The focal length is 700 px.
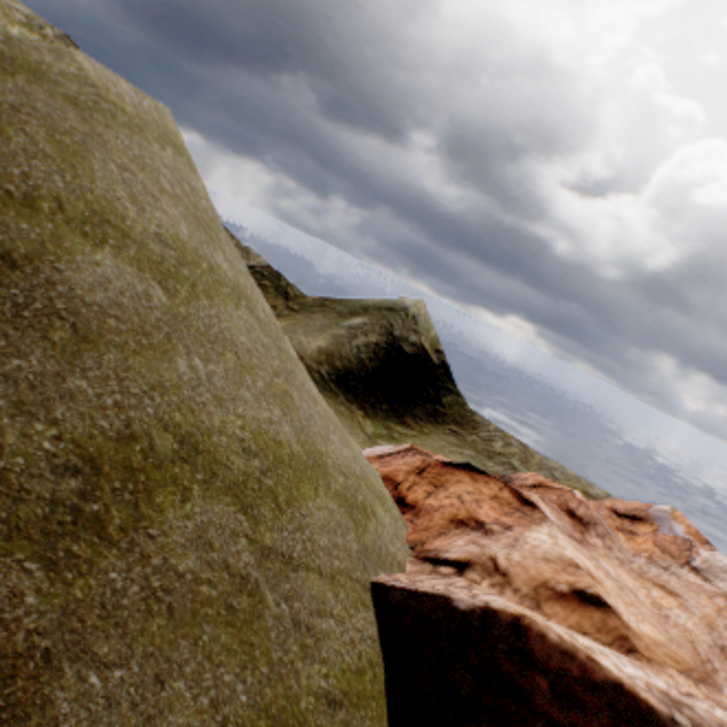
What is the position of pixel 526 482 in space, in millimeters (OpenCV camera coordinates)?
(4545, 3416, 19395)

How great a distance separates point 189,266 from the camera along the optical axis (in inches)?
451

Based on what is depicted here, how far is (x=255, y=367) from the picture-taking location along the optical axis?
11.6m

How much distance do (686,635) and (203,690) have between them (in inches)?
517

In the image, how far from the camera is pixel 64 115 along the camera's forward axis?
1117 cm

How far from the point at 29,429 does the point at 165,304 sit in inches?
129

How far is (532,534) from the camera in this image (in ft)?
48.3

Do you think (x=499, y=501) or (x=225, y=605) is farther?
(x=499, y=501)

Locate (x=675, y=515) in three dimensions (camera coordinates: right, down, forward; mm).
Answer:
(10647, 5286, 23564)

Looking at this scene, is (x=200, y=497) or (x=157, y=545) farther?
(x=200, y=497)

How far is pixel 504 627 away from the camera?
35.0ft

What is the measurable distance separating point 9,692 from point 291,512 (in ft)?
15.8

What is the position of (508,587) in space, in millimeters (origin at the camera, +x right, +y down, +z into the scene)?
(2643, 4121, 12333)

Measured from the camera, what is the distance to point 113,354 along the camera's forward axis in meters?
8.87

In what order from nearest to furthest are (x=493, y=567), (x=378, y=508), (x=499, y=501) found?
1. (x=493, y=567)
2. (x=378, y=508)
3. (x=499, y=501)

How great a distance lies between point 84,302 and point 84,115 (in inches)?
166

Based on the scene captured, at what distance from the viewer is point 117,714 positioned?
6541 millimetres

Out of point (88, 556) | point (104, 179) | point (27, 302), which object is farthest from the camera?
point (104, 179)

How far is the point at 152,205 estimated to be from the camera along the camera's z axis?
457 inches

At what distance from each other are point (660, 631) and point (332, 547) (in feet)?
28.1

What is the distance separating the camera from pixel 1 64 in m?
11.1

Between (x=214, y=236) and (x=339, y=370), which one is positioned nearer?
(x=214, y=236)

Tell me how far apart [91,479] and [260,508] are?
103 inches
